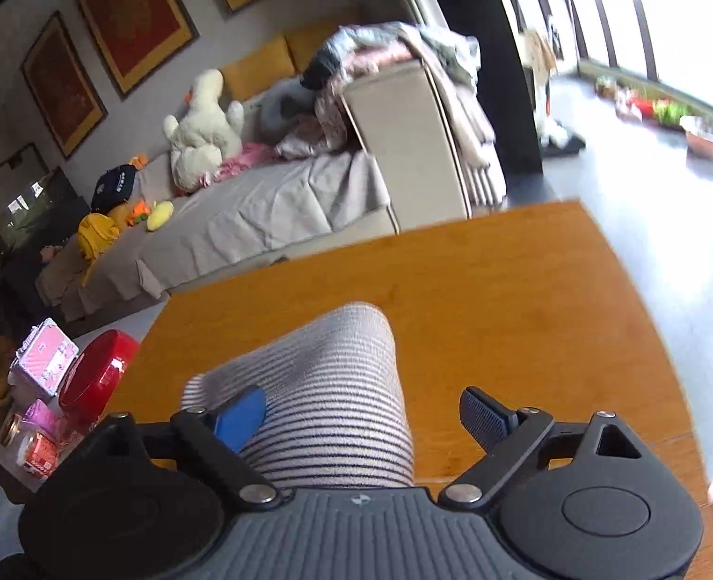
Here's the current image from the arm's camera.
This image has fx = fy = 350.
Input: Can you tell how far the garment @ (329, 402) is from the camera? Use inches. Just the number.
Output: 5.1
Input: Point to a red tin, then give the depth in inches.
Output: (98, 370), 21.4 inches
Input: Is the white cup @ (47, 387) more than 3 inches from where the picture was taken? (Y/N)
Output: no white cup in this image
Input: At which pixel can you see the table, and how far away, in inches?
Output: (496, 319), 9.8 inches
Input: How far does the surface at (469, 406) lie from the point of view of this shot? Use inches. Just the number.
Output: 4.8
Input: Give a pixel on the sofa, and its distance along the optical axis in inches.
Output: (263, 210), 42.7 inches
